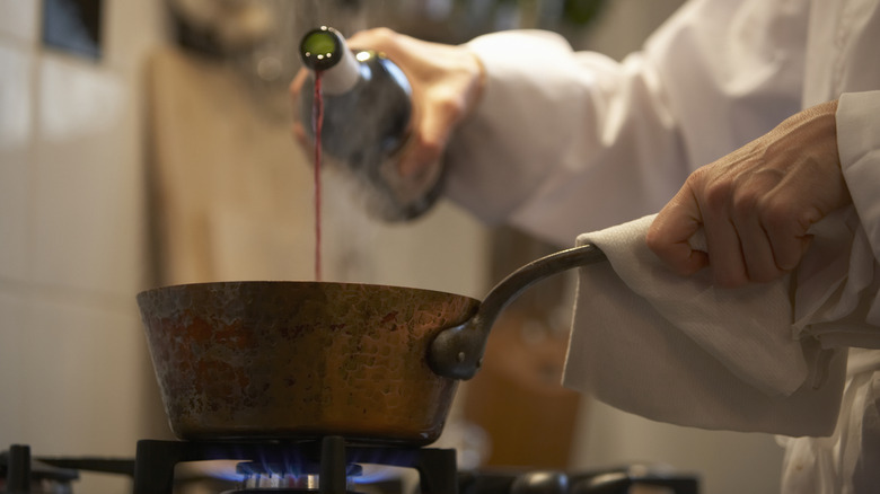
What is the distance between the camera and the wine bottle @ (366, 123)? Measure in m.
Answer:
0.988
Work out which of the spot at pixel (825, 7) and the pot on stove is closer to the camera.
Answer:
pot on stove
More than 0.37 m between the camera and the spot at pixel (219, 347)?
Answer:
Yes
